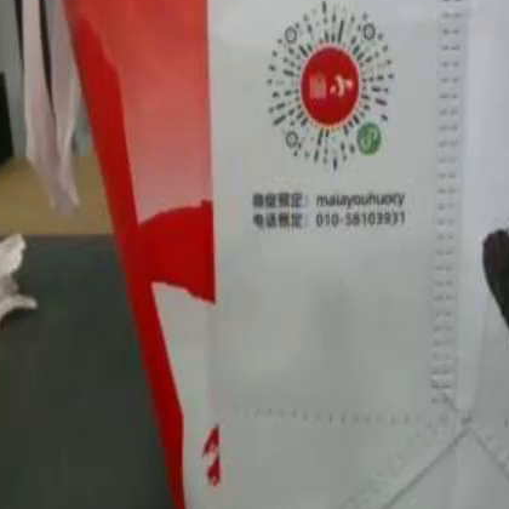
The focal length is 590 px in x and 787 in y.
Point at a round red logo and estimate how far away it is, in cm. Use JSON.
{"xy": [331, 72], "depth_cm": 21.8}
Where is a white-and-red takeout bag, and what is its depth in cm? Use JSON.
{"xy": [372, 39], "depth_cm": 21.5}
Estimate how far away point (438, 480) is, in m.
0.24
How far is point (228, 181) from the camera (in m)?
0.23
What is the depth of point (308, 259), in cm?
23.1
